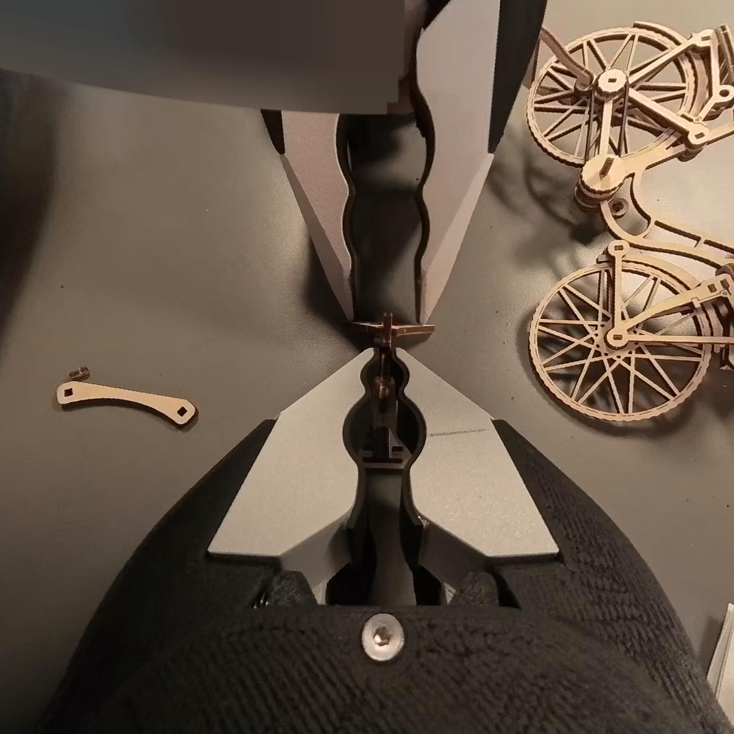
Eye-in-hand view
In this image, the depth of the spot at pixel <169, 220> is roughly 18.7 cm.
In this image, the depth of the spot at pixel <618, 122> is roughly 16.2 cm.
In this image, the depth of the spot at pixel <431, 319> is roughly 16.3 cm.
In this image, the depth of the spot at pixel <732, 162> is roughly 18.7 cm.
